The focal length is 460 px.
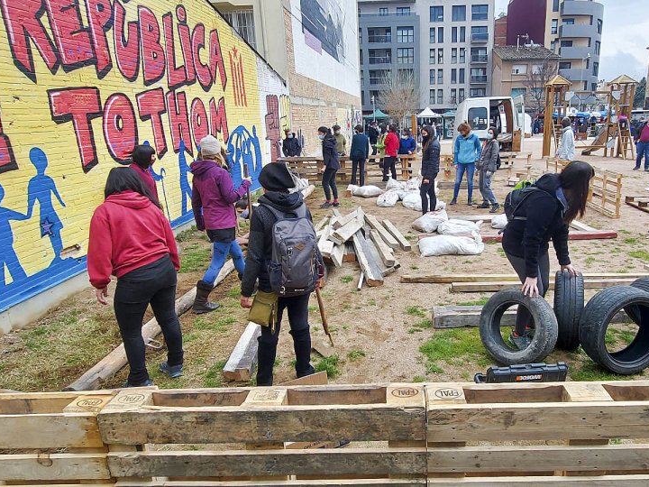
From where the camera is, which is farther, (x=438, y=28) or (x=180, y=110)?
(x=438, y=28)

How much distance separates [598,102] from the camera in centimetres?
6131

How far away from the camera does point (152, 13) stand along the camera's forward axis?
8987 millimetres

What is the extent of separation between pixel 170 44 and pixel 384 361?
26.2 feet

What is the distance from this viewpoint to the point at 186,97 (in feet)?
33.3

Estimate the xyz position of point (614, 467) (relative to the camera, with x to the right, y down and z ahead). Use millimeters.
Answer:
(1412, 1094, 2060)

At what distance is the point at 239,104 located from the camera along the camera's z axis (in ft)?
43.1

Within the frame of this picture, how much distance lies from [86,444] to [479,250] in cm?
648

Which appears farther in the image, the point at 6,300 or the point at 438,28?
the point at 438,28

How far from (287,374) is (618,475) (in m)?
2.96

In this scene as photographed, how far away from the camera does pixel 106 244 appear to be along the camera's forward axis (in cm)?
369

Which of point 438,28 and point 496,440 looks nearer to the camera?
point 496,440

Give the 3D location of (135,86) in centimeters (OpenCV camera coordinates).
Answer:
(-313, -267, 841)

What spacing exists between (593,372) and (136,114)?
7928 millimetres

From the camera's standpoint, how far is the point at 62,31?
6.80 meters

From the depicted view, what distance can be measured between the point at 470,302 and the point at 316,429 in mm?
3907

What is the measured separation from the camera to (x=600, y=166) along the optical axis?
59.9 feet

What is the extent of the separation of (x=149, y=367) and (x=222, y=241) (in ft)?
5.56

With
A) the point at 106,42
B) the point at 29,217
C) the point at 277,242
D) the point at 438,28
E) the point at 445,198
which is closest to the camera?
the point at 277,242

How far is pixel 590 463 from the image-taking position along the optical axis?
2085 millimetres

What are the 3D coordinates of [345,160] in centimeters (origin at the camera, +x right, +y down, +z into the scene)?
(90, -312, 1749)

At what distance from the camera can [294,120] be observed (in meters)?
18.9

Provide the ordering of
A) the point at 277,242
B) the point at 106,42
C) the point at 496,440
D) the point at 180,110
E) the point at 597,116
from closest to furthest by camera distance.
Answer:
the point at 496,440 → the point at 277,242 → the point at 106,42 → the point at 180,110 → the point at 597,116
